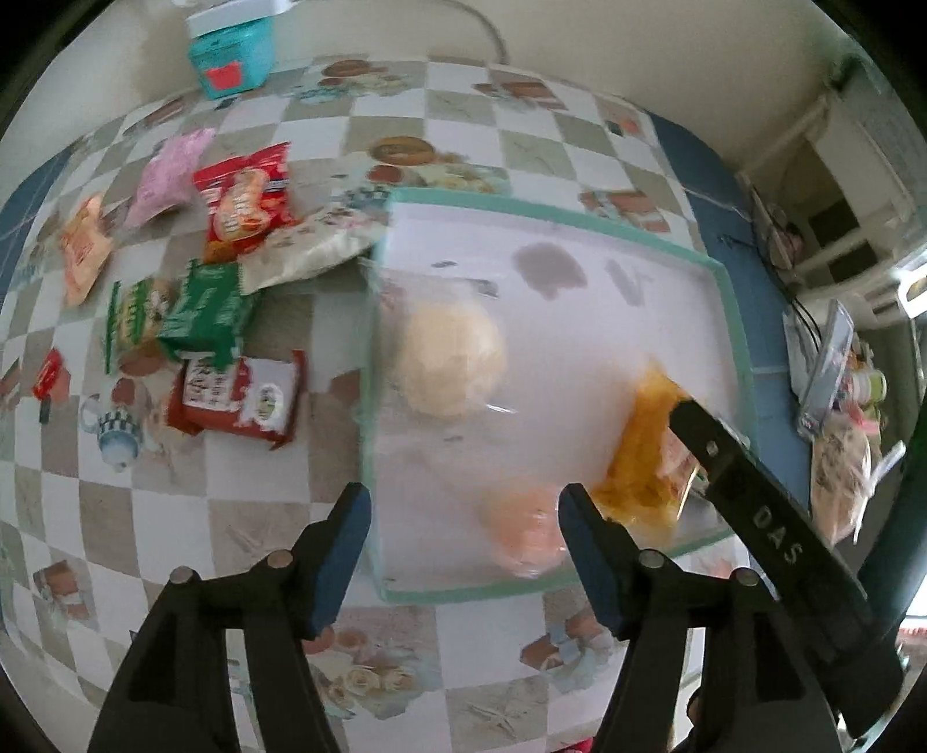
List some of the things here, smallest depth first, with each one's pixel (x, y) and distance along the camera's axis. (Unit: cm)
green snack package: [210, 315]; 13.8 cm
red snack package: [251, 397]; 15.3 cm
red snack package: [246, 197]; 15.6 cm
white snack package: [333, 234]; 16.1 cm
orange snack package: [650, 474]; 17.7 cm
pink round snack: [522, 525]; 17.7 cm
white tray: [576, 357]; 21.9 cm

